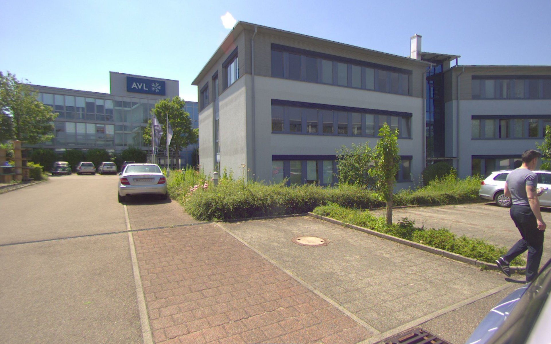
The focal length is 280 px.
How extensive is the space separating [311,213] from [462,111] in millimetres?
21620

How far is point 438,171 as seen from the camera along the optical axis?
20050 millimetres

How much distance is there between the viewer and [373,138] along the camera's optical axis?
20.3 meters

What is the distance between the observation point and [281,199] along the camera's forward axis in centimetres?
818

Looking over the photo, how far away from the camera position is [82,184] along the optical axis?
62.5 ft

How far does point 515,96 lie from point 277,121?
69.2ft

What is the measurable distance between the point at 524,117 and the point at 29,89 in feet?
159

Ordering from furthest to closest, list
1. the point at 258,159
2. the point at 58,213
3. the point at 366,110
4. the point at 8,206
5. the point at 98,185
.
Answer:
the point at 366,110, the point at 98,185, the point at 258,159, the point at 8,206, the point at 58,213

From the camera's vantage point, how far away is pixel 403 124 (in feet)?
71.6

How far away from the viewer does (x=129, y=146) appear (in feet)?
135

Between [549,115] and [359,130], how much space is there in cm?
1741

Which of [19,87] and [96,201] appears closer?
[96,201]

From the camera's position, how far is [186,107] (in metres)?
48.5

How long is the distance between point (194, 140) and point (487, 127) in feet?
108

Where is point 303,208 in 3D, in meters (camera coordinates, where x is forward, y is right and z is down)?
(8.78, 0.97, 1.18)

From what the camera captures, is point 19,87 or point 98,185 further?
point 19,87

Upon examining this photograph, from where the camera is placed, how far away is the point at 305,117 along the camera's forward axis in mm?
17975

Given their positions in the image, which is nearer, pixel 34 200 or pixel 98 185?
pixel 34 200

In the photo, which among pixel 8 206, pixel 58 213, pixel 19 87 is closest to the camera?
pixel 58 213

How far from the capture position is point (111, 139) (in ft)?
141

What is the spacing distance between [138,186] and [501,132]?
27.6 m

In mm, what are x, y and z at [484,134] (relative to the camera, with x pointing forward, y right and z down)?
(23601, 17655, -2760)

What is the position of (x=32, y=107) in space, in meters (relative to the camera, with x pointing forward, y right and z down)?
(29.28, -24.62, -6.02)
